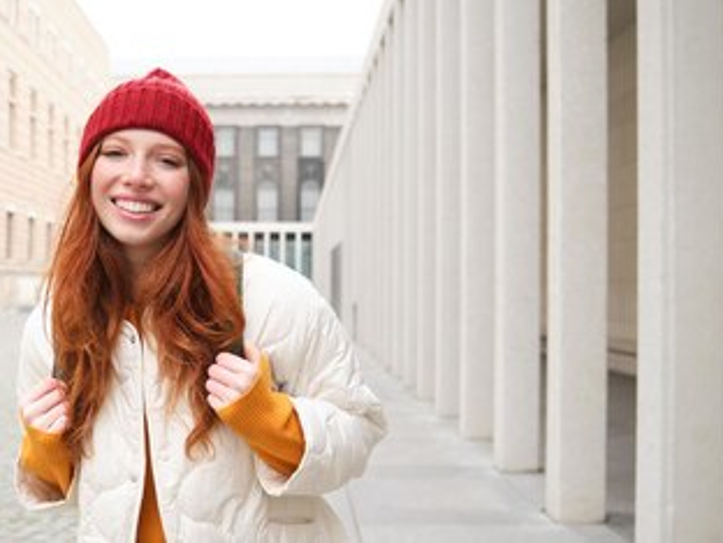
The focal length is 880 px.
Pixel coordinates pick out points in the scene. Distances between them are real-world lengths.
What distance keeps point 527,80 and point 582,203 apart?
135 cm

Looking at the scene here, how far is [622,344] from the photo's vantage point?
41.4 feet

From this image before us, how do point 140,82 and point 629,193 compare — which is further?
point 629,193

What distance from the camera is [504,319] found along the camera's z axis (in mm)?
5665

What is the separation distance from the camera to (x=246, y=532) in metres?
1.76

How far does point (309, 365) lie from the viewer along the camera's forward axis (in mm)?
1840

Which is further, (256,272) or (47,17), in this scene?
(47,17)

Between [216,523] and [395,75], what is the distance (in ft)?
31.7

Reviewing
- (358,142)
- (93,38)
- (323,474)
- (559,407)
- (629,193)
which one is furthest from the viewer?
(93,38)

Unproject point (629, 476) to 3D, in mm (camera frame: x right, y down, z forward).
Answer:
(1597, 1243, 5655)

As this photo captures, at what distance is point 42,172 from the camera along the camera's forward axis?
42.9 m

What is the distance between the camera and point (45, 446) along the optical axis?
1.73 meters

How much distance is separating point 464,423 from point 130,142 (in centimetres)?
541

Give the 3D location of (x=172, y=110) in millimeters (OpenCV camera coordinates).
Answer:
(-390, -334, 1794)

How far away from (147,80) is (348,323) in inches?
750

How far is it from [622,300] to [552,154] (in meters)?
8.23

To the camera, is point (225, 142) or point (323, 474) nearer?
point (323, 474)

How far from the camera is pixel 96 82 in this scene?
53564 mm

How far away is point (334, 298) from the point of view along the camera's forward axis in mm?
24459

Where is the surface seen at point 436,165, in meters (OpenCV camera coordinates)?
(0.64, -0.92, 7.89)

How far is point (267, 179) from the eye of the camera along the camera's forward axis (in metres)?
60.9

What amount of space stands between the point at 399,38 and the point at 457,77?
122 inches

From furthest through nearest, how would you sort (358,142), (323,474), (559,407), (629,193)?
(358,142), (629,193), (559,407), (323,474)
